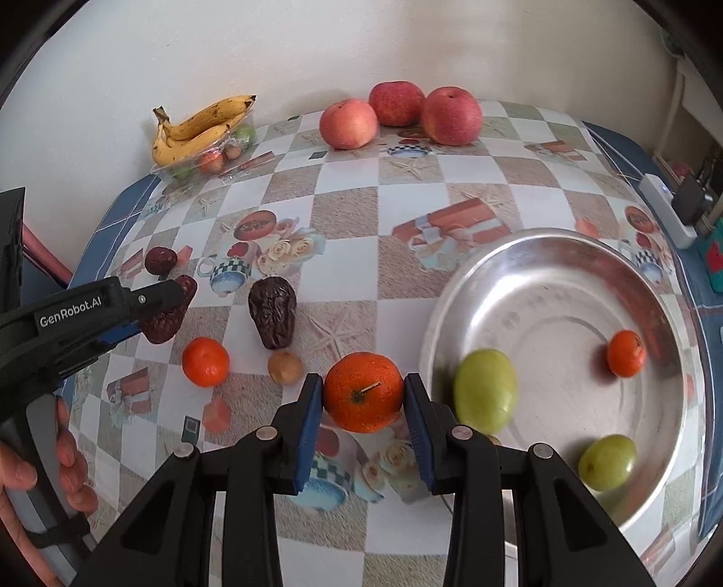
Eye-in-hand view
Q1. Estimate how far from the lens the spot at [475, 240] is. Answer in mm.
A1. ~213 millimetres

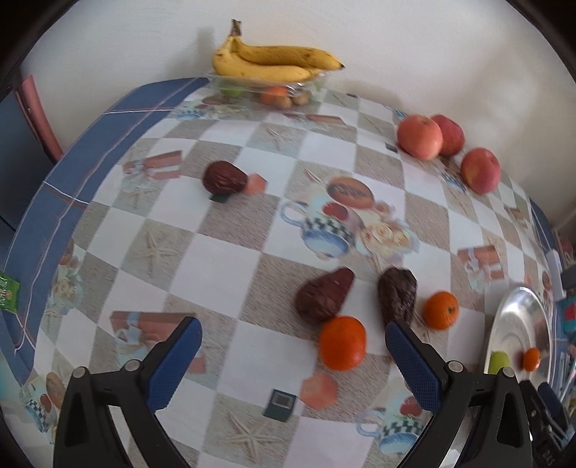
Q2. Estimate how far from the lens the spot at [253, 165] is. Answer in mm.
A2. ~230 millimetres

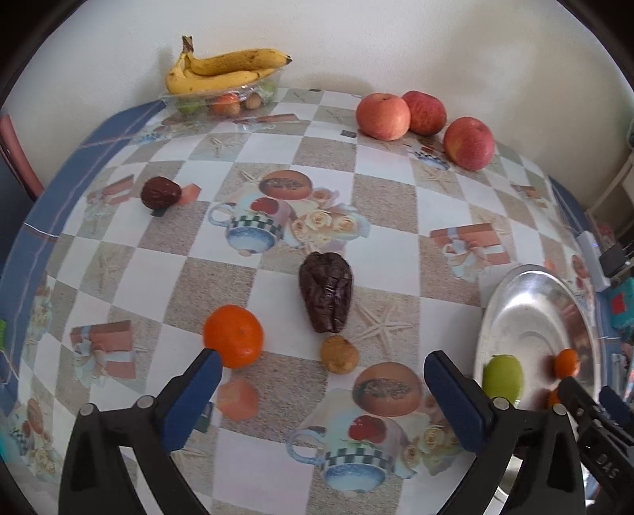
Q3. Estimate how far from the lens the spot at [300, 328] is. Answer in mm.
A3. ~168 millimetres

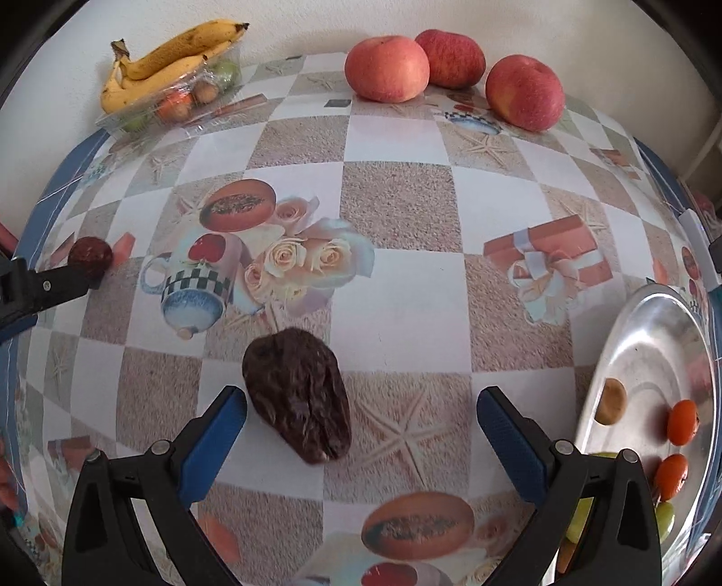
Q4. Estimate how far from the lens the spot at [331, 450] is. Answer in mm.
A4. ~96 millimetres

